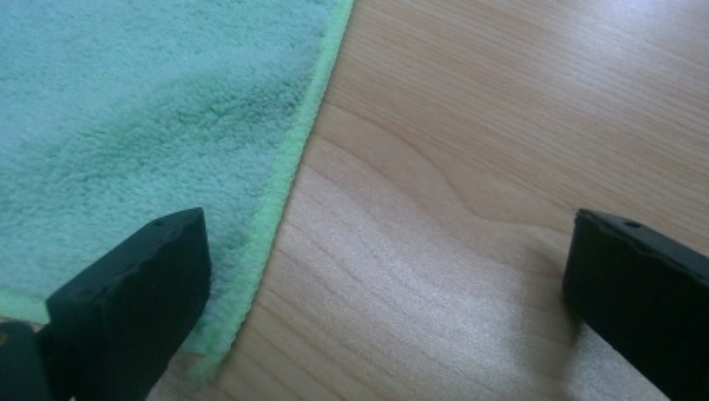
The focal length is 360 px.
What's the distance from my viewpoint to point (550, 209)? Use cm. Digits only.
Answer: 10.6
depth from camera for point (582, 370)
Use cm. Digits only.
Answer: 8.8
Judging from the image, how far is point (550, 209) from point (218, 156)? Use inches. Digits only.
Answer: 3.8
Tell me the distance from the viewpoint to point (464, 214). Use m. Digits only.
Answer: 0.106
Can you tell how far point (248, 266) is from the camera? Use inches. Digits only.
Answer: 3.9
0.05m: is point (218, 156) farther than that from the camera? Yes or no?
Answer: Yes.
